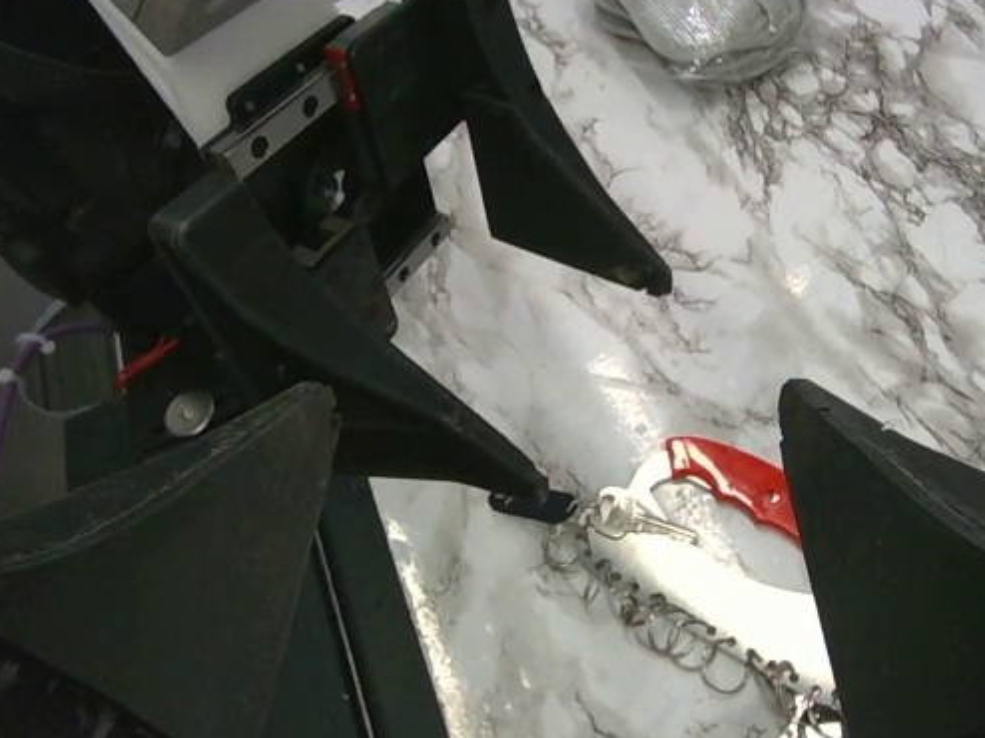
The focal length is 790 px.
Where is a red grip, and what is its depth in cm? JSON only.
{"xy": [740, 477], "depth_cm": 39.4}
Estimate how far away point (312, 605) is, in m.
0.395
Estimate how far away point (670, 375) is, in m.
0.435
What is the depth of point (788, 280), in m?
0.456
